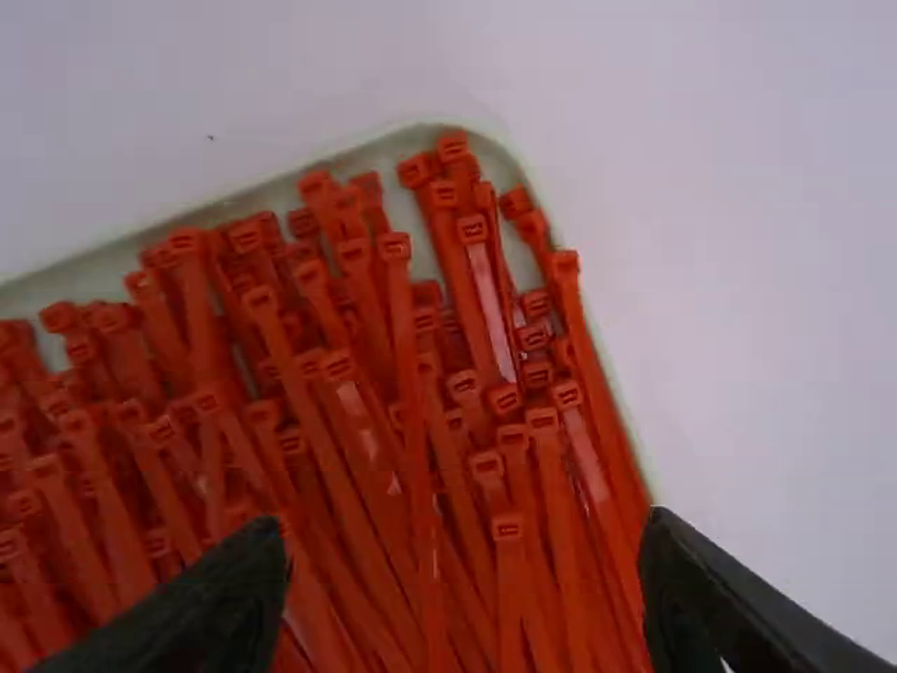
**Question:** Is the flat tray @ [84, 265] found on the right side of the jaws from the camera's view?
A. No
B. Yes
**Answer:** A

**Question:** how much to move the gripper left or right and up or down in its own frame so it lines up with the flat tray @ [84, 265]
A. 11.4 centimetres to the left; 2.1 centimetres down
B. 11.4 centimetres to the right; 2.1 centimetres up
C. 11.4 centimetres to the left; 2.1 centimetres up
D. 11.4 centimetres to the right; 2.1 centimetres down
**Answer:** C

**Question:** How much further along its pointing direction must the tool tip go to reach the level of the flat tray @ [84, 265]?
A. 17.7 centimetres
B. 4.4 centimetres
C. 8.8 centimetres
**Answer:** C

